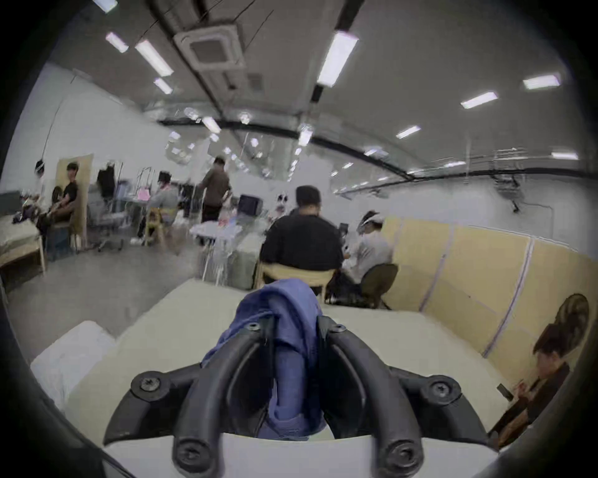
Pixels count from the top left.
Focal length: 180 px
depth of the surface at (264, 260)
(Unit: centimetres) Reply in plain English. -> The camera sees the surface at (264, 260) at a depth of 107.9 centimetres.
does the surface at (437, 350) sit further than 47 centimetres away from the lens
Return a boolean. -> true
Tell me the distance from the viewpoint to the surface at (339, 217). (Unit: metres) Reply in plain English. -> The distance between the lens and the surface at (339, 217) is 7.076 metres.
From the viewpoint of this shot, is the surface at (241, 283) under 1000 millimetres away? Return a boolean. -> false
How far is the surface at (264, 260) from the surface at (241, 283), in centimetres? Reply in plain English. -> The surface at (264, 260) and the surface at (241, 283) sit about 112.5 centimetres from each other.
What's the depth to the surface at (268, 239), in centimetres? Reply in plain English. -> Relative to the camera, the surface at (268, 239) sits at a depth of 106.8 centimetres.
